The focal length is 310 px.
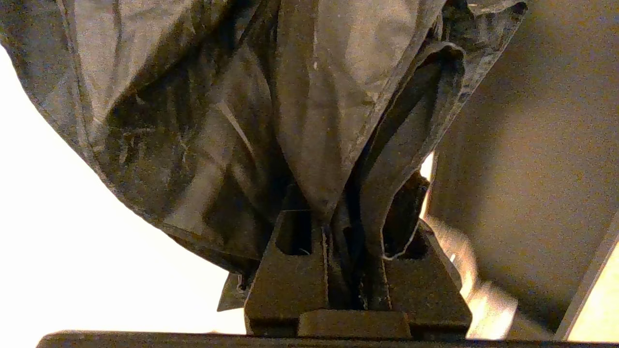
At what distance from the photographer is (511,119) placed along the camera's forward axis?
492mm

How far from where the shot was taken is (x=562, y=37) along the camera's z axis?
1.361 feet

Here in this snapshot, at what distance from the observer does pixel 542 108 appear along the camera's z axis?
45.7 cm

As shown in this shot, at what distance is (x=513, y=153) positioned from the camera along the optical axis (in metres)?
0.506

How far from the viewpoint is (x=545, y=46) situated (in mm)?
432

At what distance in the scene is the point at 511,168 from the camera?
51.5 centimetres

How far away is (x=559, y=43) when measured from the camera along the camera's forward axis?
0.420m

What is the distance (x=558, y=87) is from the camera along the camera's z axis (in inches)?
17.15

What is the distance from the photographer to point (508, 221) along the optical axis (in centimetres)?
54.8
